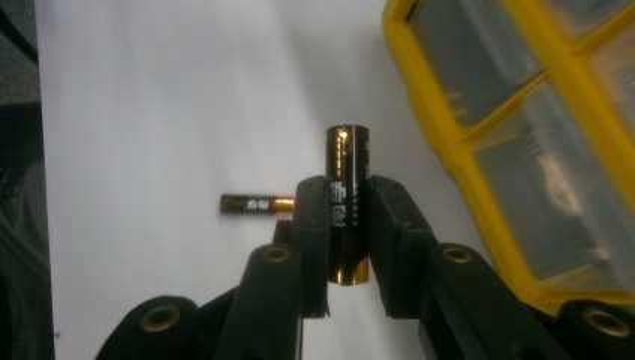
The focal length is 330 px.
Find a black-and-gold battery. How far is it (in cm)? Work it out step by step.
Location: (346, 137)
Opposite edges: (348, 125), (348, 284)
Size in the image = 284 - 125 = 159 px
Physical size ~ 4.6 cm
Depth = focal length * physical size / size in the image = 330 * 4.6 / 159 = 9.5 cm
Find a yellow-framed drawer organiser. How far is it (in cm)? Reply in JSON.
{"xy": [517, 66], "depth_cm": 18.0}
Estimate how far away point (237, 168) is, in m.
0.234
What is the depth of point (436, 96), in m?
0.258
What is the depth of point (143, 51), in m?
0.252
